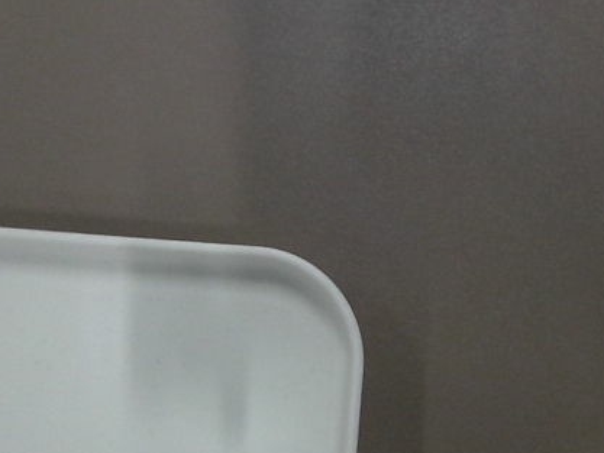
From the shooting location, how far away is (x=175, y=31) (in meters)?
0.232

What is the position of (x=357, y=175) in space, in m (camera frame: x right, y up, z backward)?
(0.018, 0.017, -0.218)

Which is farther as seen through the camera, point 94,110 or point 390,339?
point 94,110

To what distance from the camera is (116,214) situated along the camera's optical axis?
0.750 ft

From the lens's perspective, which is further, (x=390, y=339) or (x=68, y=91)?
(x=68, y=91)

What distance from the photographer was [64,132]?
0.234 meters

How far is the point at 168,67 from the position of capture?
231 millimetres

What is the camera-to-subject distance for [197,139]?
0.745ft

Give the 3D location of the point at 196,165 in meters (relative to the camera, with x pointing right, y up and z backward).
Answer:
(-0.035, 0.020, -0.226)

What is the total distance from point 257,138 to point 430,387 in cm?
9.8

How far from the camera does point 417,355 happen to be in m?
0.209

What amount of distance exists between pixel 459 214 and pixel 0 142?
157 mm

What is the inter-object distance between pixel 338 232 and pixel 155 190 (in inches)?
2.47

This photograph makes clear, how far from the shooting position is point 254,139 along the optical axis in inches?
8.83

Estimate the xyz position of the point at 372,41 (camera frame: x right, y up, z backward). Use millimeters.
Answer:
(24, 62, -222)

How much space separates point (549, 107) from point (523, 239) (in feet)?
0.143

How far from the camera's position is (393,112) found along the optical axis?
0.716 feet

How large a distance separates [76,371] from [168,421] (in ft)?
0.114

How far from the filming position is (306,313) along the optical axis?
0.697ft

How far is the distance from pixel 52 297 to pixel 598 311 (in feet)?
0.575

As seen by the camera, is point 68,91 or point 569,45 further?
point 68,91
